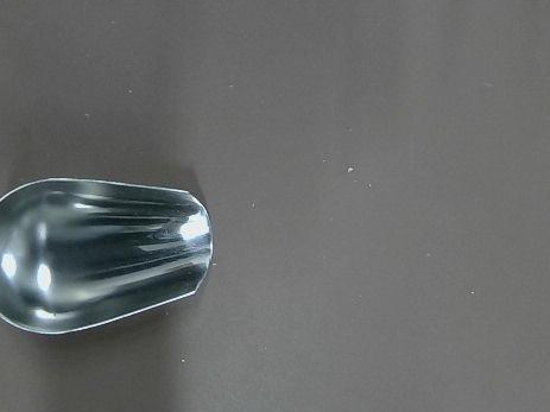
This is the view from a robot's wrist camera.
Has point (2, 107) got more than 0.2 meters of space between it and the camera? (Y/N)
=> Y.
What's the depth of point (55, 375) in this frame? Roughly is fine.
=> Roughly 0.38 meters.
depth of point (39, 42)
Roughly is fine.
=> Roughly 0.36 meters from the viewpoint.
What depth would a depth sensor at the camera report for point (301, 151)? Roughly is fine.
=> Point (301, 151) sits about 0.38 meters away.
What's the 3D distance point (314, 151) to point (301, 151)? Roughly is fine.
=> Close to 0.01 meters.
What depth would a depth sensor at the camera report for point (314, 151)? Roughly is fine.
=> Its depth is about 0.38 meters.
